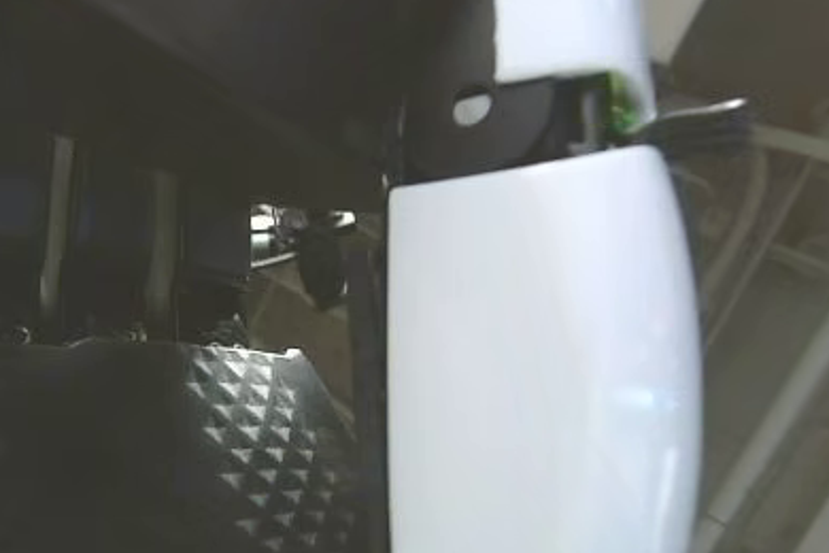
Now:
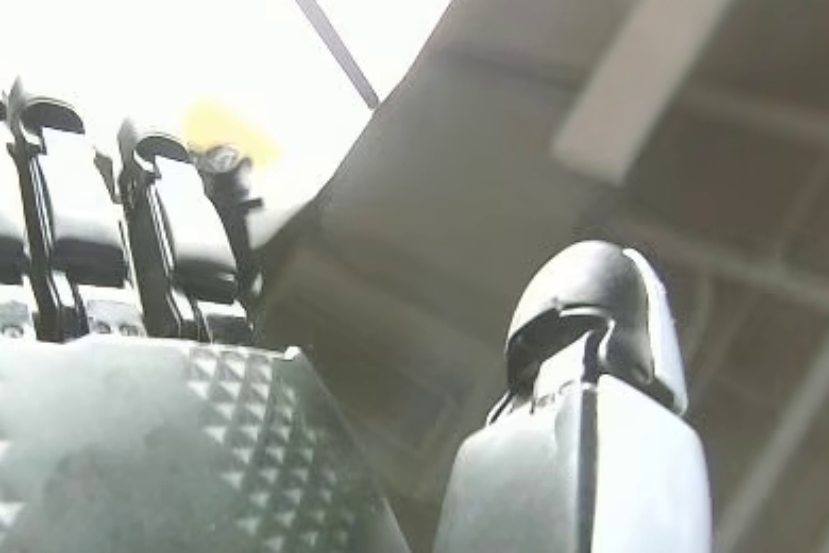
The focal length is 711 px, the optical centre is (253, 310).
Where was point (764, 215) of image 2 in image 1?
[823, 81]
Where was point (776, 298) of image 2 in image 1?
out of view
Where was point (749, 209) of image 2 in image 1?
[807, 75]
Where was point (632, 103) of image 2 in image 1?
out of view
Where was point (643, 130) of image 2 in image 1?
[691, 1]
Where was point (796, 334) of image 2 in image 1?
out of view
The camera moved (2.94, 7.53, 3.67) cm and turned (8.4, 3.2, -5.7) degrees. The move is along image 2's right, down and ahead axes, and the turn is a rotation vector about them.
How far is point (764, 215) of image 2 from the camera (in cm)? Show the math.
Match in image 1: (823, 81)
Lens distortion: too large to triangulate
Estimated depth ≈ 182.4 cm
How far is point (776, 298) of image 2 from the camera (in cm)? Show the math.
Match in image 1: out of view, so can't triangulate
Estimated depth ≈ 180.0 cm
